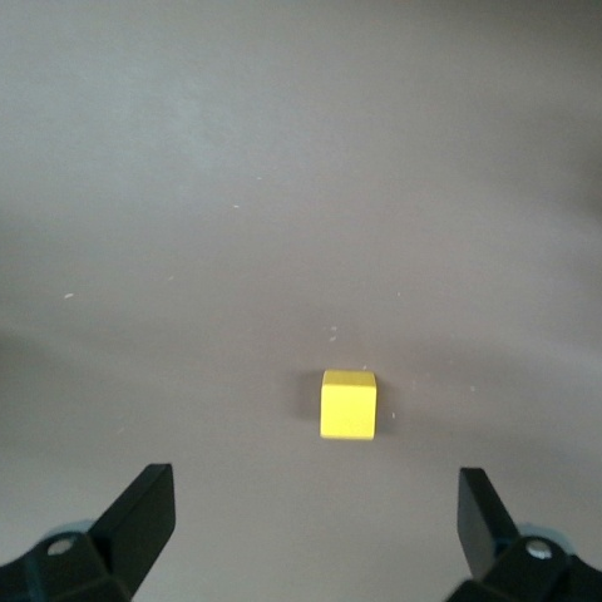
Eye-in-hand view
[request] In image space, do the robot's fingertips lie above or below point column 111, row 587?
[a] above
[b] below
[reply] a
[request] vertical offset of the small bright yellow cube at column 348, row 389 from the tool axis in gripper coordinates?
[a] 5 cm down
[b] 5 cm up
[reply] a
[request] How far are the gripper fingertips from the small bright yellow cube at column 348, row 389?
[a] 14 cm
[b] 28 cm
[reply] b
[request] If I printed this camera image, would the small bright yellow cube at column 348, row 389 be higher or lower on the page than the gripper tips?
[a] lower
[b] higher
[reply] b
